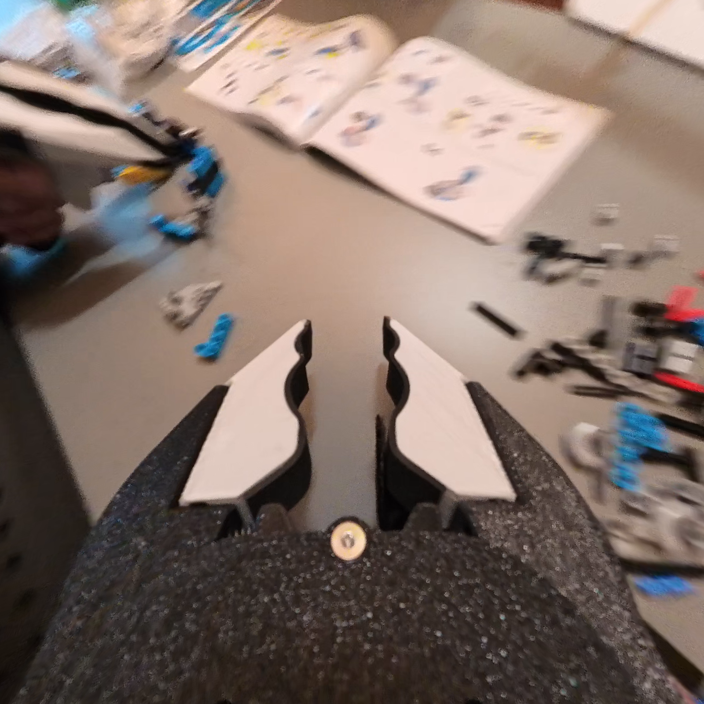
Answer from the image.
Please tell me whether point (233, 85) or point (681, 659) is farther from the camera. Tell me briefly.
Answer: It's point (233, 85).
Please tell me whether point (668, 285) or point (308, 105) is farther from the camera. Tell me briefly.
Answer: It's point (308, 105).
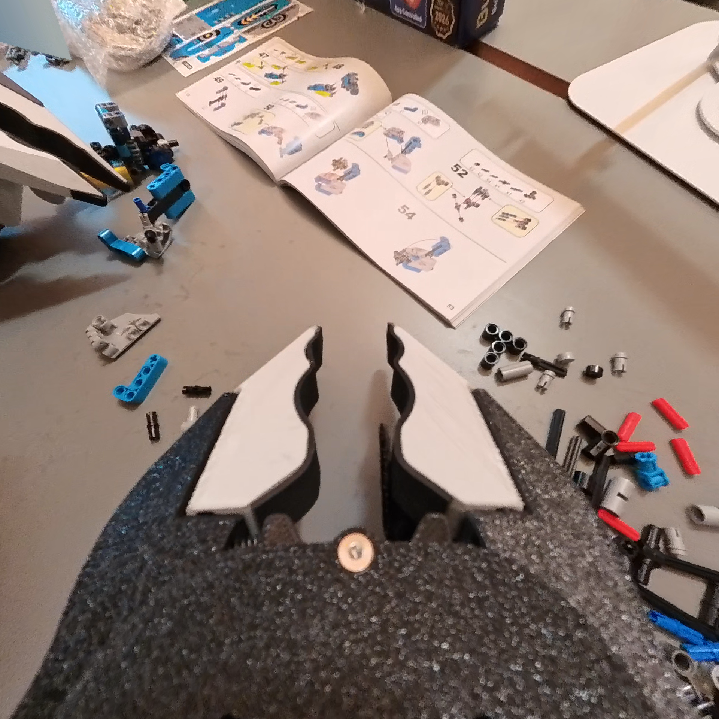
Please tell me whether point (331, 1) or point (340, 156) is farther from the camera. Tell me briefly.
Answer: It's point (331, 1).
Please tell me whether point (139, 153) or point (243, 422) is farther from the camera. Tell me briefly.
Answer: It's point (139, 153).
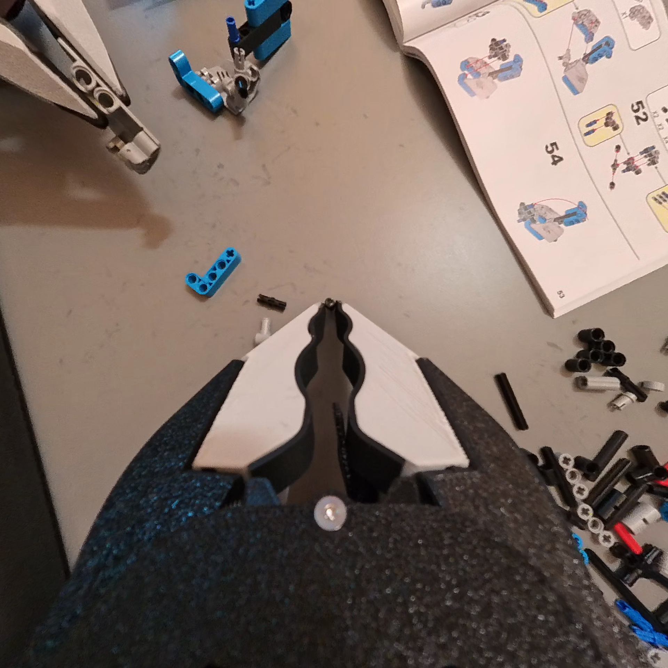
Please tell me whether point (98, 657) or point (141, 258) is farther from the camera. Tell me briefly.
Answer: It's point (141, 258).
